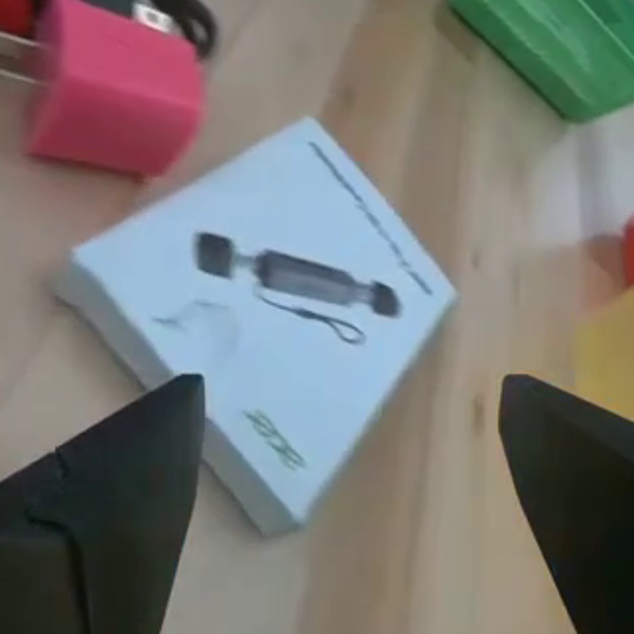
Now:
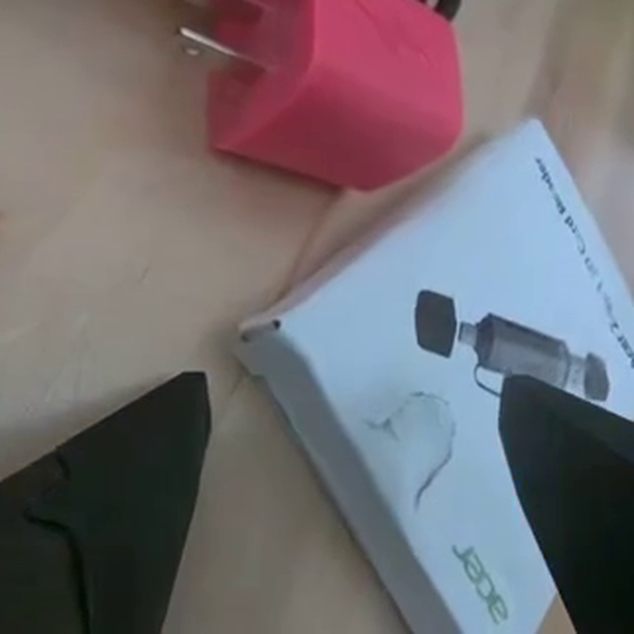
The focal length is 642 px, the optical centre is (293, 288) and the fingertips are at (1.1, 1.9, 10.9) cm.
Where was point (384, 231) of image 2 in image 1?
[168, 195]
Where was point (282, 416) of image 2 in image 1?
[95, 332]
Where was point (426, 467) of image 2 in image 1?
[212, 351]
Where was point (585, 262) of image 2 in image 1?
[366, 216]
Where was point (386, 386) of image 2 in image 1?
[171, 296]
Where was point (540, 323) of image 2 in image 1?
[321, 259]
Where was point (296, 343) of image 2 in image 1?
[88, 267]
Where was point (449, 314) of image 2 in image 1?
[227, 248]
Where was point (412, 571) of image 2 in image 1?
[210, 432]
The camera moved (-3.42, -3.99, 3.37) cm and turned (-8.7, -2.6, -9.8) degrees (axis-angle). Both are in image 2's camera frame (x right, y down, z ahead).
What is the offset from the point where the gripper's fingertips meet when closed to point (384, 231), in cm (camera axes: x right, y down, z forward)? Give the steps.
Match in image 1: (168, 195)
Lens distortion: small
Without the rotation = (168, 195) rotated by (8.7, 2.6, 9.8) degrees = (220, 76)
Parallax in x = 220 - 384 = -164 px
Pixels from centre = 220 - 293 = -73 px
Depth = (focal length * move right - pixels from centre * move ahead) / parallax = (642 * (-3.42) - (-73) * 3.37) / (-164) = (-2195.64 - (-246.01)) / (-164) = -1949.63 / (-164) = 11.9 cm
Right of the camera = (x - centre x) * depth / focal length = (384 - 293) * 11.9 / 642 = 1.7 cm
Down from the camera = (y - centre y) * depth / focal length = (231 - 288) * 11.9 / 642 = -1.1 cm
From the fingertips = (right, down, depth) - fingertips = (1.7, -1.1, 11.9) - (1.1, 1.9, 10.9) = (0.6, -3.0, 1.0) cm
Between the fingers? no
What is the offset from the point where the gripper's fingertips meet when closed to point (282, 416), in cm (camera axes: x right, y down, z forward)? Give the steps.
Match in image 1: (95, 332)
Lens distortion: small
Without the rotation = (95, 332) rotated by (8.7, 2.6, 9.8) degrees = (129, 203)
Parallax in y = 203 - 416 = -213 px
Pixels from centre = 203 - 288 = -85 px
Depth = (focal length * move down - pixels from centre * move ahead) / parallax = (642 * (-3.99) - (-85) * 3.37) / (-213) = (-2561.58 - (-286.45)) / (-213) = -2275.13 / (-213) = 10.7 cm
Right of the camera = (x - centre x) * depth / focal length = (282 - 293) * 10.7 / 642 = -0.2 cm
Down from the camera = (y - centre y) * depth / focal length = (416 - 288) * 10.7 / 642 = 2.1 cm
From the fingertips = (right, down, depth) - fingertips = (-0.2, 2.1, 10.7) - (1.1, 1.9, 10.9) = (-1.3, 0.2, -0.2) cm
Between the fingers? yes
